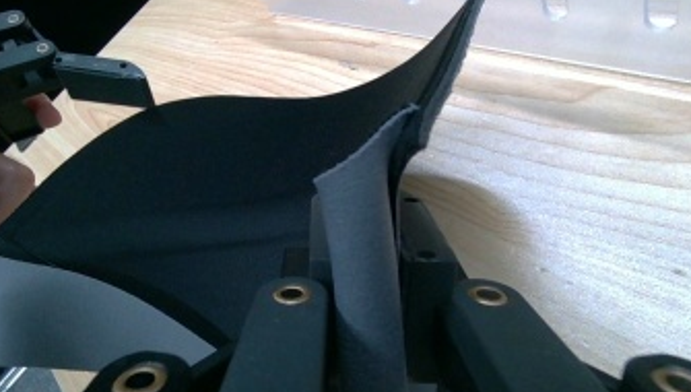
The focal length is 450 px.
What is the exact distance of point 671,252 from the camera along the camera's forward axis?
0.510 ft

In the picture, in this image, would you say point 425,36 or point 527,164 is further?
point 425,36

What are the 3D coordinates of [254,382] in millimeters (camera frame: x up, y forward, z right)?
(-23, 55, -11)

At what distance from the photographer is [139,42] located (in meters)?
0.44

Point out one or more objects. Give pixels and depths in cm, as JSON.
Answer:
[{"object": "fabric", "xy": [359, 271], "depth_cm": 7.1}]

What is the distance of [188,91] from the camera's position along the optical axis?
0.34m

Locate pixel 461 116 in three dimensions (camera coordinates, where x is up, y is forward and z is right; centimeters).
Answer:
(3.9, 22.2, 5.6)

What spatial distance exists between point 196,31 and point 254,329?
38.5 cm

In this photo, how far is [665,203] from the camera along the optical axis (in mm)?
164

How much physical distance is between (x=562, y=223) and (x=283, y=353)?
0.484 ft

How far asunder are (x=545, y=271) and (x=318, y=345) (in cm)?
13.2

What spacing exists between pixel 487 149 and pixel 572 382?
16.1 cm

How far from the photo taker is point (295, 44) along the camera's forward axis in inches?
12.43

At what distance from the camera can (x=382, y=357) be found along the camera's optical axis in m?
0.07

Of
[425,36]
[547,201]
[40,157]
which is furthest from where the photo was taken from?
[40,157]

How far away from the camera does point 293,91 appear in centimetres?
28.8

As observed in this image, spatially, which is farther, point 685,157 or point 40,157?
point 40,157

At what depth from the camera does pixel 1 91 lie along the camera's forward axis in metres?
0.20
